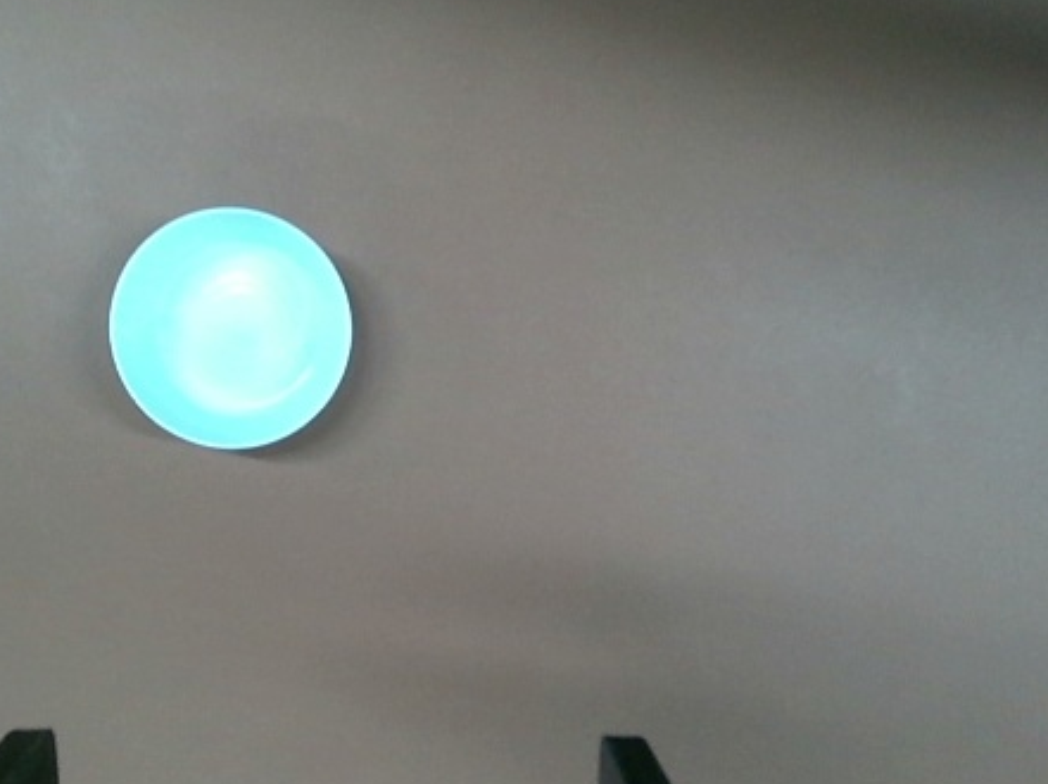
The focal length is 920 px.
* **breadth of the blue bowl at (229, 326):** 5 inches.
